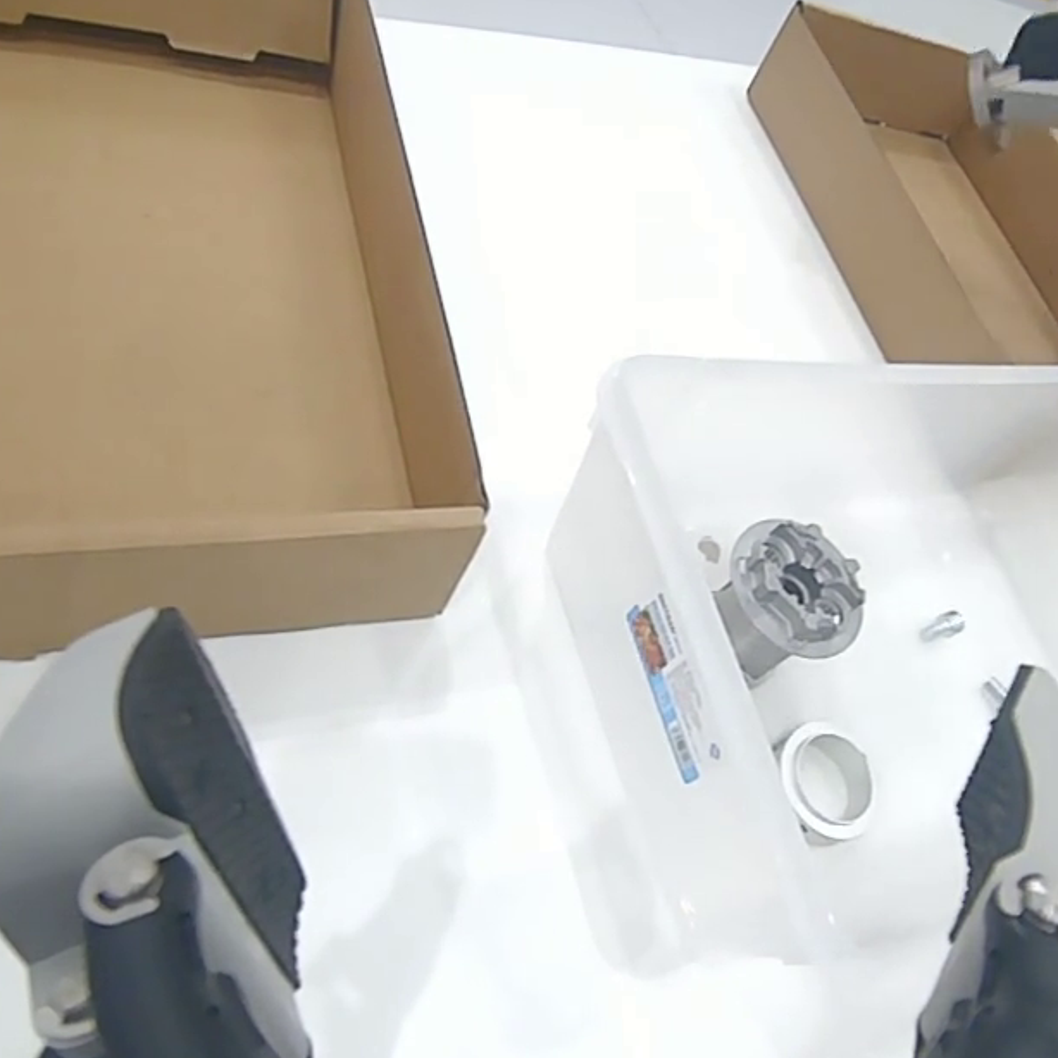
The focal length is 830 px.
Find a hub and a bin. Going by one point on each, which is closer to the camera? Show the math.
Hub: at (798, 585), depth ≈ 31.0 cm
Bin: at (1027, 467), depth ≈ 41.6 cm
Comparison: 31.0 < 41.6
Closer: hub
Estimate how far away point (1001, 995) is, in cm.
7.4
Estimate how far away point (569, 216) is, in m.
0.43
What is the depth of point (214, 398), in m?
0.31
